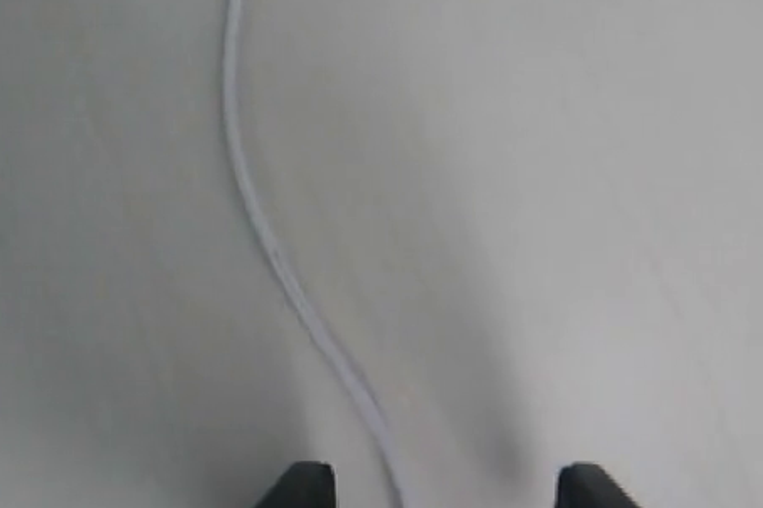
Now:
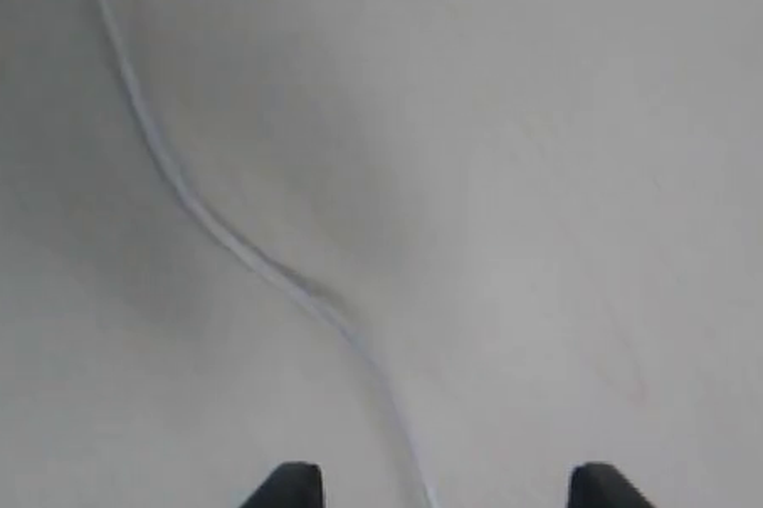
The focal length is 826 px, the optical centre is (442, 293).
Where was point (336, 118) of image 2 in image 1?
[433, 142]
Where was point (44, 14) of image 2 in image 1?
out of view
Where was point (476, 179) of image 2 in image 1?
[581, 234]
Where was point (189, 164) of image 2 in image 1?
[260, 168]
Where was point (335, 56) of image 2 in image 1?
[440, 73]
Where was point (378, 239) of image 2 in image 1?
[463, 286]
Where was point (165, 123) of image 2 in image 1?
[240, 118]
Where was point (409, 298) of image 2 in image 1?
[490, 360]
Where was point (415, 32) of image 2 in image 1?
[532, 61]
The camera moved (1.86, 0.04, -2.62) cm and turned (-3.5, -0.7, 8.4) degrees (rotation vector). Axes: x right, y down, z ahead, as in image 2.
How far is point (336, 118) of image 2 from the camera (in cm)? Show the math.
In image 1: (433, 142)
Lens distortion: small
Without the rotation = (433, 142) rotated by (3.5, 0.7, -8.4) degrees = (417, 92)
Shift in x = 417 - 336 = 81 px
Pixels from centre = 417 - 442 = -25 px
Depth = (focal length * move right - pixels from centre * move ahead) / shift = (826 * 1.86 - (-25) * (-2.62)) / 81 = (1536.36 - 65.5) / 81 = 1470.86 / 81 = 18.2 cm
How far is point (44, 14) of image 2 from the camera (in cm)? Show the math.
In image 1: out of view, so can't triangulate
Depth ≈ 17.7 cm
